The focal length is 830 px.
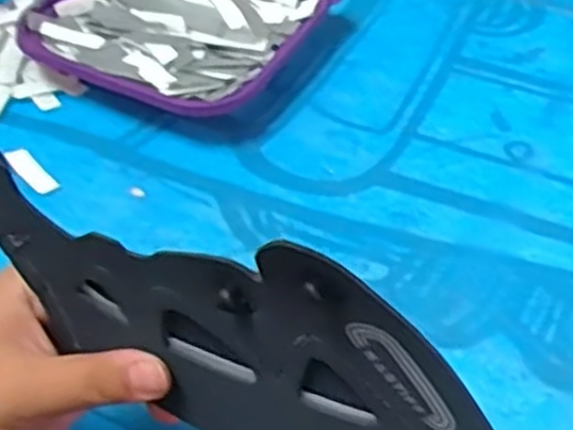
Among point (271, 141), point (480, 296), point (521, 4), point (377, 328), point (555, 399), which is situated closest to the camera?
point (377, 328)

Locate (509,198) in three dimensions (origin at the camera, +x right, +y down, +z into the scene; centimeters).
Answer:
(14.7, -1.1, 54.0)

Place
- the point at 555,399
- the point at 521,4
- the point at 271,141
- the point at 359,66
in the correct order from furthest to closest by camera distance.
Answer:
1. the point at 521,4
2. the point at 359,66
3. the point at 271,141
4. the point at 555,399

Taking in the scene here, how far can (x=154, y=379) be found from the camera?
306 mm

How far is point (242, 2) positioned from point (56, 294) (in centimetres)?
39.3

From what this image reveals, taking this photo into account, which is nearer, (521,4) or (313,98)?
(313,98)

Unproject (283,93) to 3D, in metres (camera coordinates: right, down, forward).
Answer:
(-0.002, -0.090, 0.610)

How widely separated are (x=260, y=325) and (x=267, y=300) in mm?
15

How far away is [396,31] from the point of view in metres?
0.67

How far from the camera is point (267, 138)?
57.7 cm

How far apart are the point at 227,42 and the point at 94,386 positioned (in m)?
0.36

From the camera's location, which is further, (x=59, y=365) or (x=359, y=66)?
(x=359, y=66)

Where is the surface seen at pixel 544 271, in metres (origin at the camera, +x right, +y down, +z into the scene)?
(0.157, 0.035, 0.499)

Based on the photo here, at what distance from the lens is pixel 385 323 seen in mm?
235

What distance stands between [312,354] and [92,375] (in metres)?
0.09

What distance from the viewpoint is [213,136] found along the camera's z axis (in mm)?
581

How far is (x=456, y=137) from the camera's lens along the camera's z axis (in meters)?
0.58

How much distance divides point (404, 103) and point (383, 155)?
6.1 cm

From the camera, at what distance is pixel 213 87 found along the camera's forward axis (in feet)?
1.87

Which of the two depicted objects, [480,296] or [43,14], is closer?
[480,296]

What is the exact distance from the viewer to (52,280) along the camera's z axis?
1.019 feet

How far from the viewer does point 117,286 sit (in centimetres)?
29.7

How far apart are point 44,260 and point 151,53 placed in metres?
0.32
